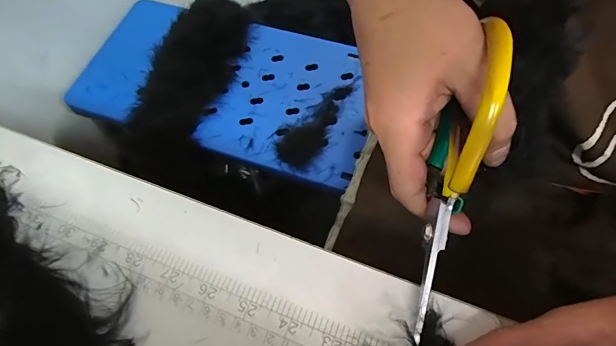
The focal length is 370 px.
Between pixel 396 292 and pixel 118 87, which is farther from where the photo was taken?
pixel 118 87

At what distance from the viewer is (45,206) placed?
0.24 meters

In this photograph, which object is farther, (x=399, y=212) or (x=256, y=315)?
(x=399, y=212)

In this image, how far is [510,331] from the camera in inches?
7.19

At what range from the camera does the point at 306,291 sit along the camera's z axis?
216 millimetres

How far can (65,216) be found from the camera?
24.1cm

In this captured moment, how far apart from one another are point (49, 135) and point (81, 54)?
0.19m

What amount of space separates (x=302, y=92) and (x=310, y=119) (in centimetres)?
5.8

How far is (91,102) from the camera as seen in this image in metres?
0.66

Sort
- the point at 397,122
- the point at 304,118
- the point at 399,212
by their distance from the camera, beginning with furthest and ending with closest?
the point at 304,118, the point at 399,212, the point at 397,122

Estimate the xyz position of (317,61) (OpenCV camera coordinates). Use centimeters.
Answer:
(1.8, -19.9, 66.5)

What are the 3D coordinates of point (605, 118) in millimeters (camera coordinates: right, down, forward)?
(218, -40, 273)

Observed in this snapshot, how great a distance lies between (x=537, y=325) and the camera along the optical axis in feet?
0.59

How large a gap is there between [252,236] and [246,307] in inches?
1.64

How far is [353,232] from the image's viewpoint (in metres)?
0.38

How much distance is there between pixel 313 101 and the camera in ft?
2.08

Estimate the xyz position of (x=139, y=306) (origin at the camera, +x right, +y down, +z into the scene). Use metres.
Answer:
(-0.097, 0.077, 0.215)

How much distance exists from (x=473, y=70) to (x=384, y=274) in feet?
0.41

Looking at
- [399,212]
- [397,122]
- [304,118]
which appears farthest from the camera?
[304,118]

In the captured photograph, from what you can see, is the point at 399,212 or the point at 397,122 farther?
the point at 399,212

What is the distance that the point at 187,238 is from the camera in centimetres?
23.0

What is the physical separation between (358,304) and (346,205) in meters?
0.22

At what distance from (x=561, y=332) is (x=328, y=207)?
69.1 centimetres
